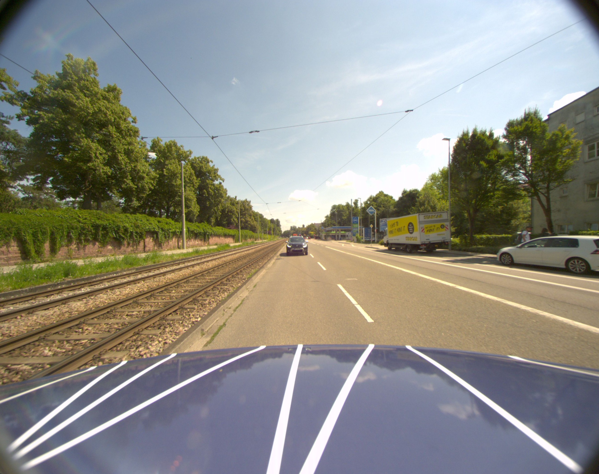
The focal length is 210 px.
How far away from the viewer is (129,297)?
624 cm

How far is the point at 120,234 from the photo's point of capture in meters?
16.1

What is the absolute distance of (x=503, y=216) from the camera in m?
28.5

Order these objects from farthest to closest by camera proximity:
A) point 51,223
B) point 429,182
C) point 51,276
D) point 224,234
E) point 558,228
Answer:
1. point 429,182
2. point 224,234
3. point 558,228
4. point 51,223
5. point 51,276

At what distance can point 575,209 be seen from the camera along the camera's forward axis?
51.5 feet

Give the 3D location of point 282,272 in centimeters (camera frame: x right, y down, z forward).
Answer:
(-89, 160, 1014)

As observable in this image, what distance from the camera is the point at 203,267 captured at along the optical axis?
12.2 metres

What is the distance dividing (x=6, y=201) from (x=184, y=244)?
34918 mm

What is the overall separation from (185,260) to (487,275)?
17397mm

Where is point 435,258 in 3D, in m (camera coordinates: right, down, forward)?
(10.26, 1.43, 16.06)

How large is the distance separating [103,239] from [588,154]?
35495mm

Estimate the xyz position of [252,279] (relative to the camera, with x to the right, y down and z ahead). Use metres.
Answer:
(-1.84, 1.53, 8.01)

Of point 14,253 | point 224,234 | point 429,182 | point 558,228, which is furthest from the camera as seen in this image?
point 429,182

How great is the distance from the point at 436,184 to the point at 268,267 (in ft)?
173

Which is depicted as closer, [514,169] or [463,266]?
[463,266]

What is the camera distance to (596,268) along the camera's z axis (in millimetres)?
7421

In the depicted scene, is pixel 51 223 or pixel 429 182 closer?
pixel 51 223

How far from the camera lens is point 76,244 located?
13.6 metres

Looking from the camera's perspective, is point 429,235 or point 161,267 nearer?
point 161,267

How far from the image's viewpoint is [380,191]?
70.4m

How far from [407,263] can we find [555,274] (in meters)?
5.65

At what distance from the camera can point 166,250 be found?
22.0 m

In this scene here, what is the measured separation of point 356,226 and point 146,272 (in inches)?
2088
